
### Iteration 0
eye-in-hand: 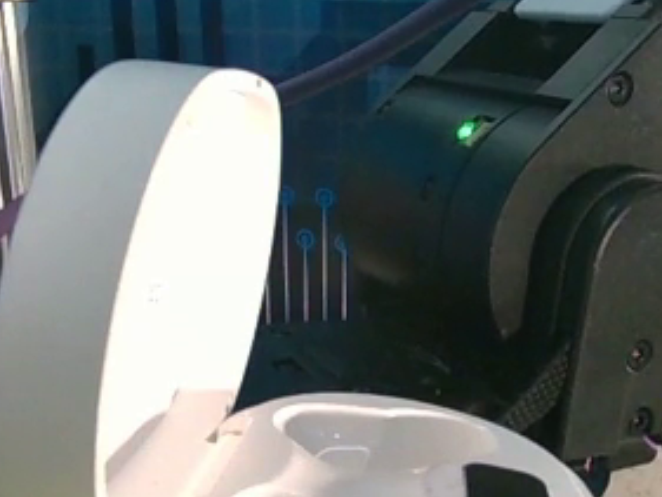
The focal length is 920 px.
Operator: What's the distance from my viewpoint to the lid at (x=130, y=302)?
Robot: 8.1 cm
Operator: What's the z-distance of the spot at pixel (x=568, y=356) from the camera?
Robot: 16.6 cm
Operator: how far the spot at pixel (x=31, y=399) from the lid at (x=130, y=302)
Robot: 1.1 cm
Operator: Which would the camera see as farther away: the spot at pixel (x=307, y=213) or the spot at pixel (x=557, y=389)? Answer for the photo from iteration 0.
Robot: the spot at pixel (x=307, y=213)
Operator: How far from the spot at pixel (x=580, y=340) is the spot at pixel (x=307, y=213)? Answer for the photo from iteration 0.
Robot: 65.1 cm

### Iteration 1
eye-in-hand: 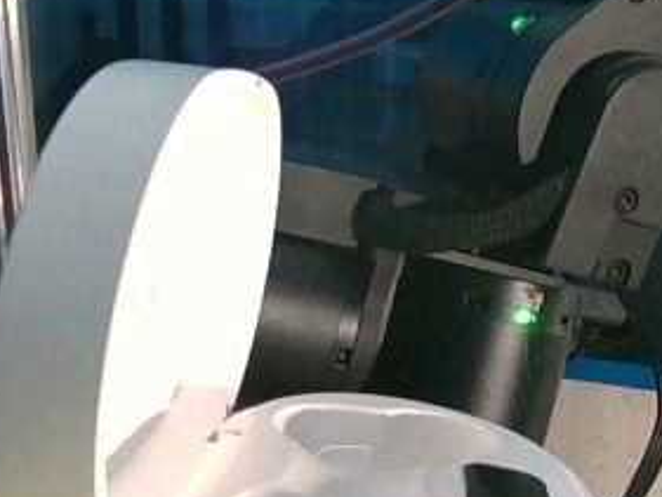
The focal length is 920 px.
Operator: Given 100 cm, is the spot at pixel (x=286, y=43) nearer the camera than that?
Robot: yes
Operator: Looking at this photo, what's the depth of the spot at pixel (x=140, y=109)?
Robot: 8.0 cm
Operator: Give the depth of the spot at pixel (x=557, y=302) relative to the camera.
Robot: 23.9 cm
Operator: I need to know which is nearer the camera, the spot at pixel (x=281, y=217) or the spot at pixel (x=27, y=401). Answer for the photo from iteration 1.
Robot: the spot at pixel (x=27, y=401)

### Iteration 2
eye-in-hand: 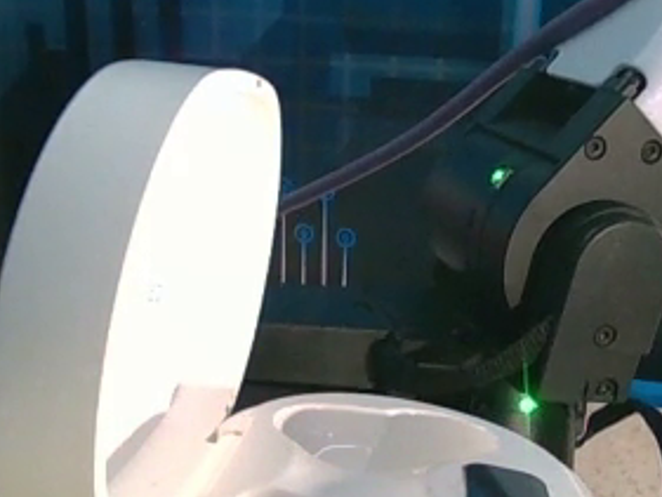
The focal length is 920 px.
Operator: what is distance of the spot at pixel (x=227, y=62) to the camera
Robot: 76.3 cm
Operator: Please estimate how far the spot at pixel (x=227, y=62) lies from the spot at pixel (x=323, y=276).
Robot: 19.7 cm

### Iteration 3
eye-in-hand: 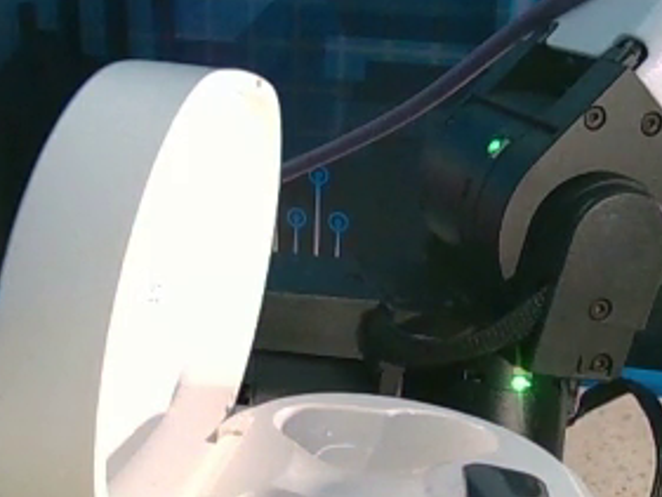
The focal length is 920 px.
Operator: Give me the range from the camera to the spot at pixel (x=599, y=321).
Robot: 24.1 cm
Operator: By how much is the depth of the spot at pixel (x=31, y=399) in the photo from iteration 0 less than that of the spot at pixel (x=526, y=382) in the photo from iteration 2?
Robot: 17.7 cm
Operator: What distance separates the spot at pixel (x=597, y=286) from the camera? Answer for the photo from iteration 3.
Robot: 23.7 cm

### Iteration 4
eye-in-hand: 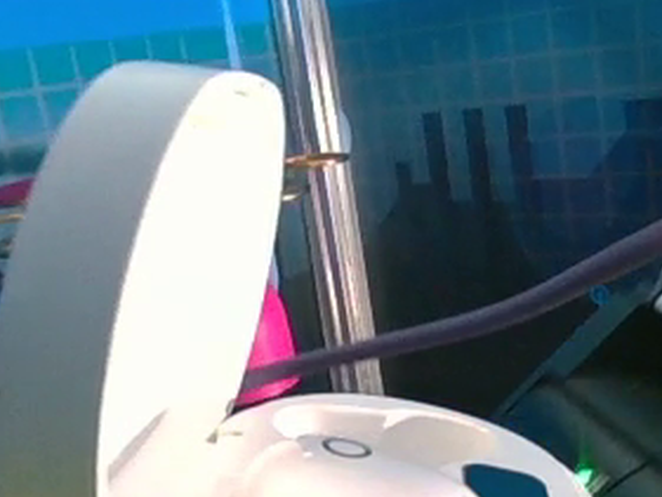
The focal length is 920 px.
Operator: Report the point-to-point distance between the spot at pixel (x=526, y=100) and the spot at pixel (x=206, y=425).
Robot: 74.2 cm
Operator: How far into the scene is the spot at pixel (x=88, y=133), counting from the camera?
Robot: 6.5 cm
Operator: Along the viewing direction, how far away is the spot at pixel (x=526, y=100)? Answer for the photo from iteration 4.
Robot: 78.6 cm
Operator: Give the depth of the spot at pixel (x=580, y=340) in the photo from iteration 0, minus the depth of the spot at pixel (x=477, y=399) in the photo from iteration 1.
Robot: -7.4 cm

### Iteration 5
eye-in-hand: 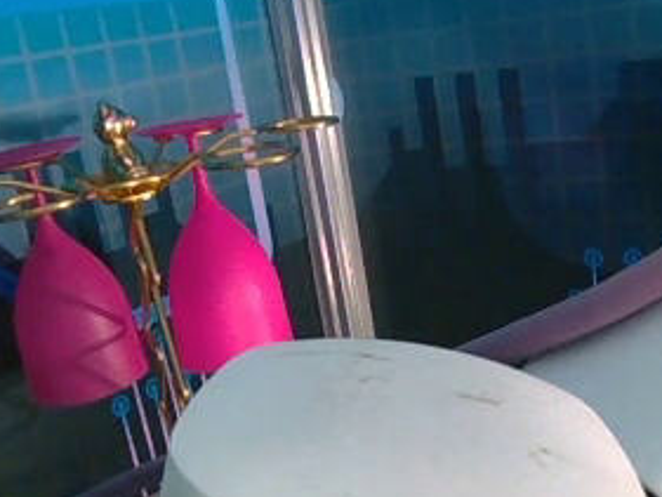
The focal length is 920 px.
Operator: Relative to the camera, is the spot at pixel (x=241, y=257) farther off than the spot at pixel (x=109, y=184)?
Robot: yes
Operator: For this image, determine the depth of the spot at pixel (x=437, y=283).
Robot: 90.3 cm
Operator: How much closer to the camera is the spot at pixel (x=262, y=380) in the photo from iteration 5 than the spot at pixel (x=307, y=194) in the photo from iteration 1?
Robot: 13.8 cm
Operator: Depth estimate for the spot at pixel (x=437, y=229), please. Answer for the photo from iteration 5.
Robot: 88.4 cm
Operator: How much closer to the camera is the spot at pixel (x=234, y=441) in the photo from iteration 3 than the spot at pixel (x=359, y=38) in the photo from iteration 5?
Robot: 78.9 cm
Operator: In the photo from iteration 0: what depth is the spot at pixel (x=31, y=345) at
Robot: 7.8 cm
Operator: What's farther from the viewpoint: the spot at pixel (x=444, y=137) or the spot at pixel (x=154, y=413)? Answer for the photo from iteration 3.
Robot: the spot at pixel (x=444, y=137)
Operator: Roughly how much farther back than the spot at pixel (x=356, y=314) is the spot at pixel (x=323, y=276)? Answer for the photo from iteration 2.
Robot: 52.7 cm
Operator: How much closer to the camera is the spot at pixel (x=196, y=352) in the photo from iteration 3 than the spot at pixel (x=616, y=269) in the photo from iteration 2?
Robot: 14.6 cm
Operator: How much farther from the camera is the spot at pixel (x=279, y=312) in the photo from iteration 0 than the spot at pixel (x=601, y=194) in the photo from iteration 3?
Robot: 61.4 cm
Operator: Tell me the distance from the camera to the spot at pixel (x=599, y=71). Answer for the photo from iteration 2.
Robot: 26.0 cm
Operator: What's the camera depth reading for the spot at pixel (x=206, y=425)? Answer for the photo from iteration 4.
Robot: 8.1 cm
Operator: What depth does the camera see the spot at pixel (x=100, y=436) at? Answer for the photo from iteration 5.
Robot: 74.8 cm
